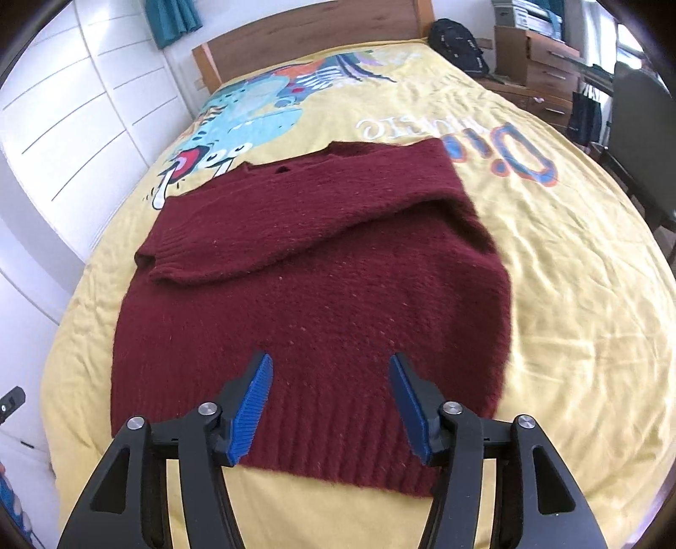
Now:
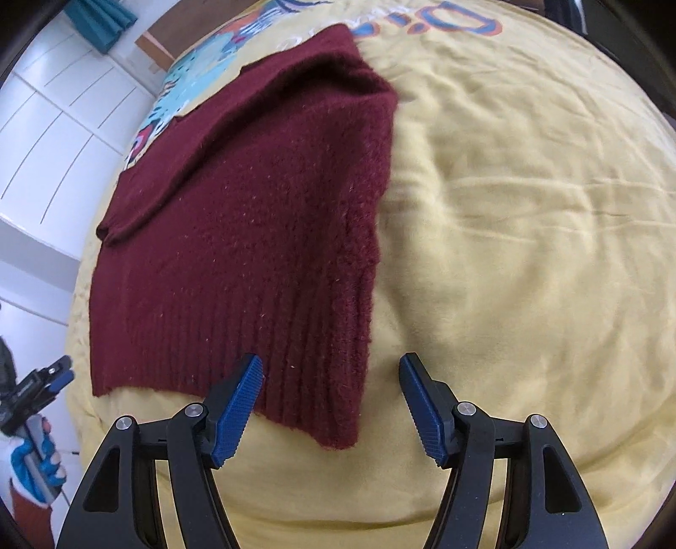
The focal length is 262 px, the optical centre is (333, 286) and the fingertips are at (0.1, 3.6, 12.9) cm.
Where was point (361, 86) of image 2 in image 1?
[474, 237]
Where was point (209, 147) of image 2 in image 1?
[326, 239]
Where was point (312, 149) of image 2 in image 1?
[445, 293]
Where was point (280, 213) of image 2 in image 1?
[422, 345]
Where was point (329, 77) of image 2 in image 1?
[441, 210]
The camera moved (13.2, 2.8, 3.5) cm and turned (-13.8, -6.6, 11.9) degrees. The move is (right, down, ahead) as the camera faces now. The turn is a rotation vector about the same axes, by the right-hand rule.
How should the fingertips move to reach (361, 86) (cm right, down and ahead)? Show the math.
Same point in image 1: (474, 237)
Lens distortion: too large to triangulate
Estimated depth ~ 16.4 cm
Right of the camera ~ 2.2 cm
Down from the camera ~ -16.1 cm
Offset = (right, down, depth) - fingertips = (2.2, -16.1, 16.4) - (0.1, 3.6, 12.9) = (2.1, -19.7, 3.5) cm
Between the fingers? no
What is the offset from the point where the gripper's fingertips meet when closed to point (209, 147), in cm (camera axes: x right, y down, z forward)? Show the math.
Same point in image 1: (326, 239)
Lens distortion: too large to triangulate
Estimated depth ~ 21.6 cm
Right of the camera ~ -12.6 cm
Down from the camera ~ -14.2 cm
Offset = (right, down, depth) - fingertips = (-12.6, -14.2, 21.6) - (0.1, 3.6, 12.9) = (-12.7, -17.8, 8.7) cm
Between the fingers? no
